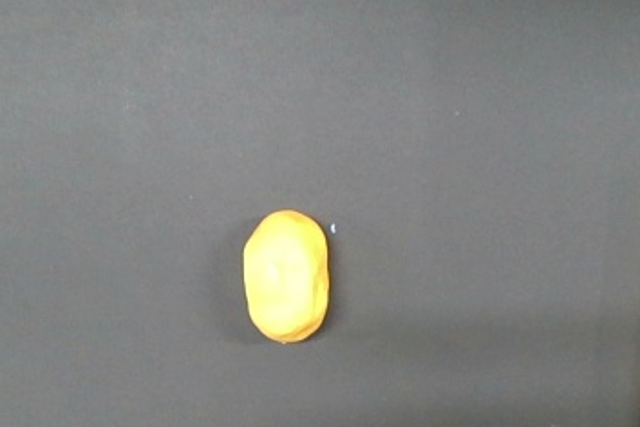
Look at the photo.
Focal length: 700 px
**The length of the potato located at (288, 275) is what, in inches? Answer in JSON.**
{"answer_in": 3.7}

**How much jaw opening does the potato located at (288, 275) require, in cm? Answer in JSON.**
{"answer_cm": 6.2}

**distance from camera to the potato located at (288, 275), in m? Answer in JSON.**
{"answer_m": 0.479}

